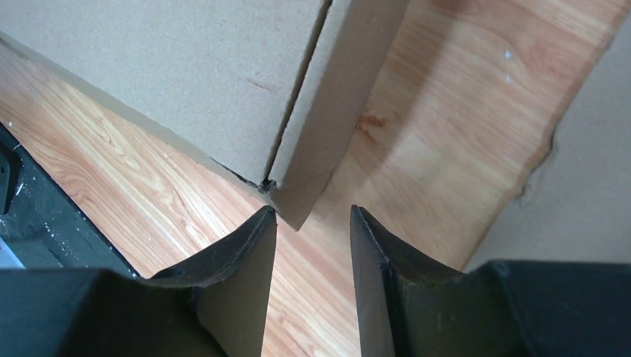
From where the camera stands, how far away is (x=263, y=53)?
0.317 feet

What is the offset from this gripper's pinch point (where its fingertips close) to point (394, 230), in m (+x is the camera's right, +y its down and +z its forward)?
(0.046, 0.008, 0.007)

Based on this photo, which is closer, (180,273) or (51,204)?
(180,273)

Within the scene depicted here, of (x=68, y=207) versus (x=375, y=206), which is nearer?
(x=375, y=206)

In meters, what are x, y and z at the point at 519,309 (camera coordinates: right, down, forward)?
(0.021, 0.013, 0.031)

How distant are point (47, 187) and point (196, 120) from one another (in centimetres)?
26.9

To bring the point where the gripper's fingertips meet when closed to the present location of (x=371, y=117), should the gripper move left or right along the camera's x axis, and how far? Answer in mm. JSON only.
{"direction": "right", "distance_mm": 34}

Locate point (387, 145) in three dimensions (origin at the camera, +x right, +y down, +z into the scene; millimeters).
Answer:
(35, -15, 150)

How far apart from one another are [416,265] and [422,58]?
95 millimetres

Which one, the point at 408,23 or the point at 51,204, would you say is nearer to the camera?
the point at 408,23

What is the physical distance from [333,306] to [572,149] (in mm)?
134

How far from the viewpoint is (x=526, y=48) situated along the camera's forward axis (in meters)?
0.120

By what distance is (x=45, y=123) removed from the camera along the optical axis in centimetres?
27.1

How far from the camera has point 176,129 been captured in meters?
0.115

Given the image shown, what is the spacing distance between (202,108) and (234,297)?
63 mm

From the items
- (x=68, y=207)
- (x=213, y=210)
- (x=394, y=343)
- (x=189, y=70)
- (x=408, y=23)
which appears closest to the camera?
(x=394, y=343)

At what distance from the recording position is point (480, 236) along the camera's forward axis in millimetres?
140

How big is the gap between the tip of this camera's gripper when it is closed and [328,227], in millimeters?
28

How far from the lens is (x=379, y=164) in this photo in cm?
15.3

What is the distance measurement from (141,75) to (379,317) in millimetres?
115

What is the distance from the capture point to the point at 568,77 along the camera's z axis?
11.6 centimetres

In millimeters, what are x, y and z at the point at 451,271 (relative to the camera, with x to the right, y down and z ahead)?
(33, 22, 75)

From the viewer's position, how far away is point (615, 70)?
4.27 inches

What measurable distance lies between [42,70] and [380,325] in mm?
322

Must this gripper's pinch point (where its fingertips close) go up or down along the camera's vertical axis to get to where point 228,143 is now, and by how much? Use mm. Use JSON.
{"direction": "up", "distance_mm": 29}

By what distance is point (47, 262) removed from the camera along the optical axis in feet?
1.001

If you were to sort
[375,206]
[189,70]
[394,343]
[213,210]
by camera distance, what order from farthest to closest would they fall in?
[213,210], [375,206], [189,70], [394,343]
